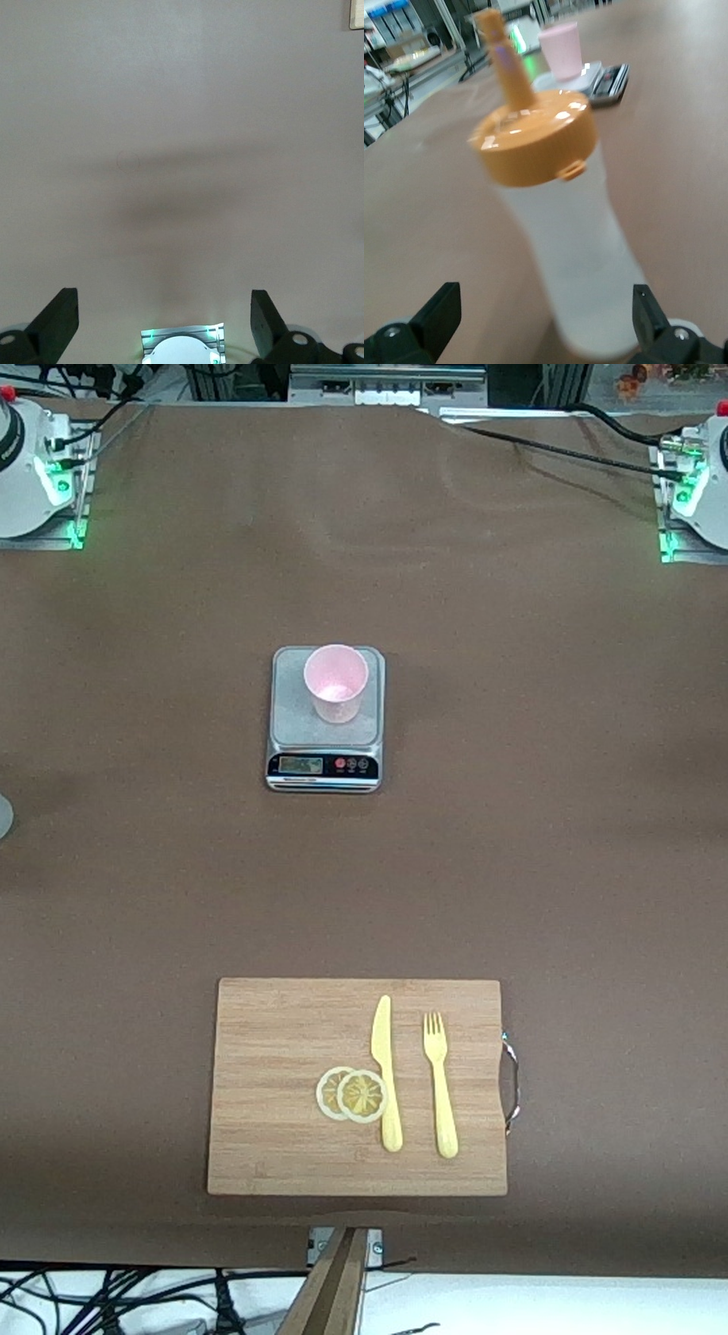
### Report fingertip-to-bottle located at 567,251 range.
The fingertips are 2.4 cm from the bottle located at 567,251.

